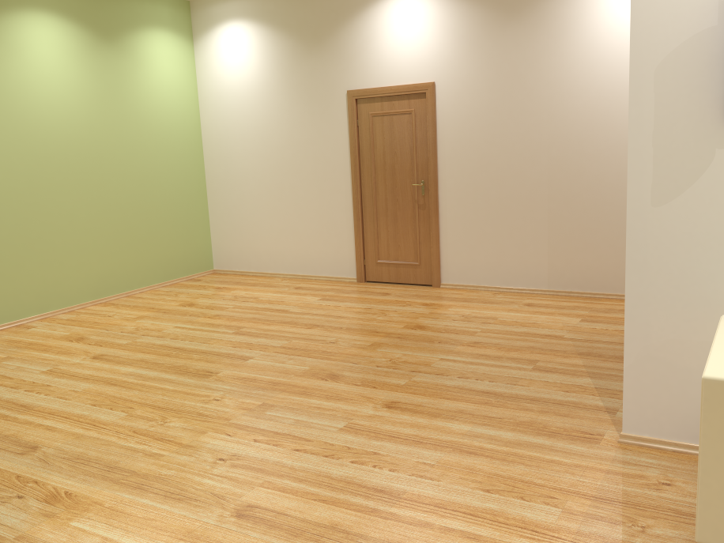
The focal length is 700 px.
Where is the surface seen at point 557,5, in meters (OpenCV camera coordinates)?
(1.77, -2.40, 6.37)

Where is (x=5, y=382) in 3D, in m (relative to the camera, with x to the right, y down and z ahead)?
(-2.54, 0.80, 4.97)

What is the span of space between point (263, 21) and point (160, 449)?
18.7 ft

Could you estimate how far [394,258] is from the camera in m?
7.70

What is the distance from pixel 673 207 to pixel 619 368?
171cm

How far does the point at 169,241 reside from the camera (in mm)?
8369

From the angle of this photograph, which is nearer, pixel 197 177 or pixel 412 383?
pixel 412 383

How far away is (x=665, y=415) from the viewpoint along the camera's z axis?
135 inches

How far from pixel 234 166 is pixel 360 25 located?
2.34 meters

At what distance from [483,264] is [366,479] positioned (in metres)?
4.21

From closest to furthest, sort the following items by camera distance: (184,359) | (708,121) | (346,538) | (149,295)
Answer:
1. (346,538)
2. (708,121)
3. (184,359)
4. (149,295)

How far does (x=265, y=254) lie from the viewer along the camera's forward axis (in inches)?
338

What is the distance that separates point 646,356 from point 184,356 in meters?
3.41

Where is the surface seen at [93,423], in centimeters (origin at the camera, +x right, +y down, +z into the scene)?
(-159, 90, 414)

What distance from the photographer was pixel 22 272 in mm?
6727

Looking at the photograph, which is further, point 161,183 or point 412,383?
point 161,183

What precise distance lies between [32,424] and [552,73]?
518 centimetres

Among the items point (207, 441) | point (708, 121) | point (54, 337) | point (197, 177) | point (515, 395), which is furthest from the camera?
point (197, 177)

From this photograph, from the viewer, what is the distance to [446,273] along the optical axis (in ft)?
24.3

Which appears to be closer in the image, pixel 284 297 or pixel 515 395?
pixel 515 395

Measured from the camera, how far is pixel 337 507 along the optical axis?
303cm

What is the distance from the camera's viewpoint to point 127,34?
7.69 metres

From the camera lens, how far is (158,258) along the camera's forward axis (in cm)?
823
